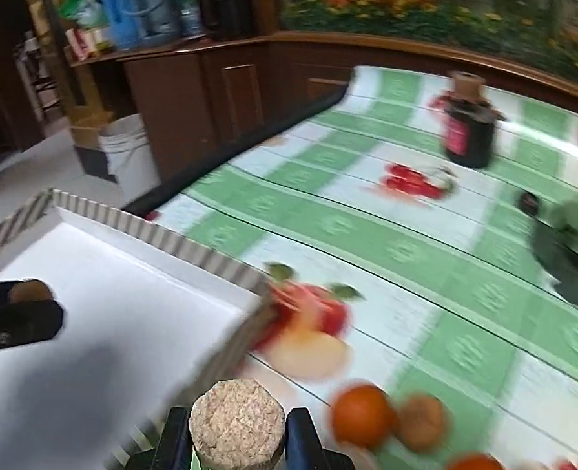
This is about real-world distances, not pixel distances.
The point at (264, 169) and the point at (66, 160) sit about 2669 mm from each other.
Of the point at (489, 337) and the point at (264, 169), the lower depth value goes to the point at (489, 337).
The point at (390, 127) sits 465 mm from the camera.
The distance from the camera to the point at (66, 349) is 209 mm.
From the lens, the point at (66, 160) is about 2508 mm away.
